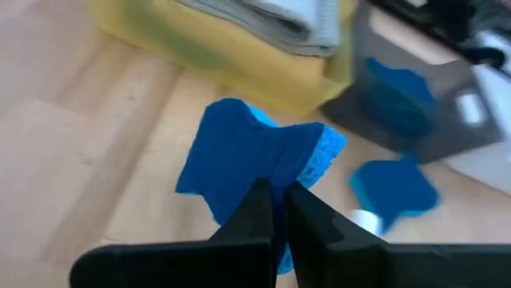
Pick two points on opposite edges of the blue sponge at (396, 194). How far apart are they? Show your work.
Actual span ≈ 6.3 cm
Endpoints: (379, 161), (408, 216)
Apparent span = sqrt((408 - 379)^2 + (216 - 161)^2) = 62 px
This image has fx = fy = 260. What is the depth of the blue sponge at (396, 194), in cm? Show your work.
Distance from the camera = focal length * actual span / apparent span = 260 * 6.3 / 62 = 26.4 cm
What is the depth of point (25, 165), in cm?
16.8
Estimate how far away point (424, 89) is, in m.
0.32
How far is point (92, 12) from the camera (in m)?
0.22
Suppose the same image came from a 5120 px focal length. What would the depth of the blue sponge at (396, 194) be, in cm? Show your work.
Distance from the camera = focal length * actual span / apparent span = 5120 * 6.3 / 62 = 520.3 cm
